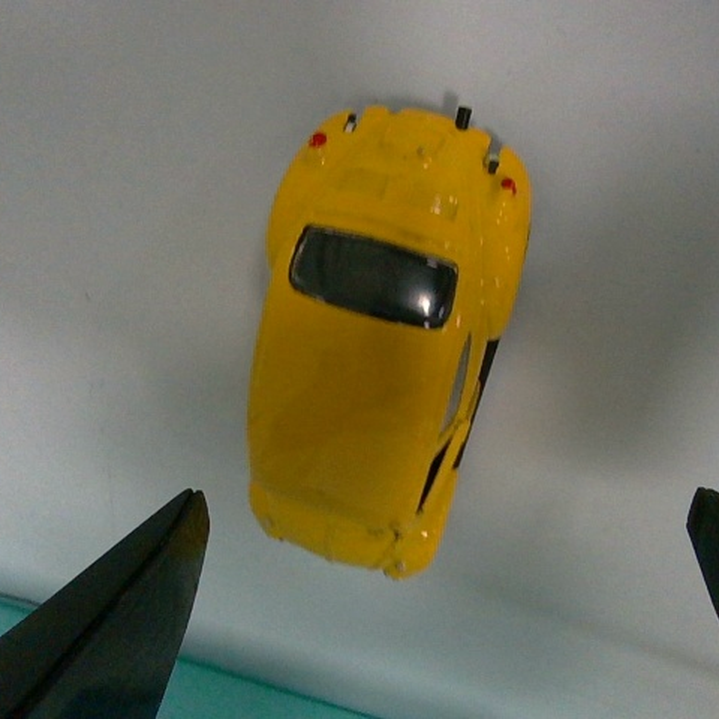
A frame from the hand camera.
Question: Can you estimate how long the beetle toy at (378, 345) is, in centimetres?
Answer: Approximately 8.6 cm.

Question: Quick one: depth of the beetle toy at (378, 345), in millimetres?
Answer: Approximately 88 mm.

